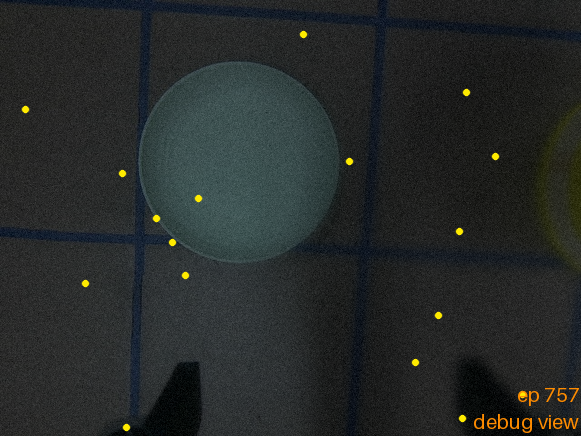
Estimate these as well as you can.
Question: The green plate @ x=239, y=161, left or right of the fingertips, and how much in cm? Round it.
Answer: left 7cm

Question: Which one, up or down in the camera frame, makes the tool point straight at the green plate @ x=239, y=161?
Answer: up

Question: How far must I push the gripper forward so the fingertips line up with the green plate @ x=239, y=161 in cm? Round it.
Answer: 29cm

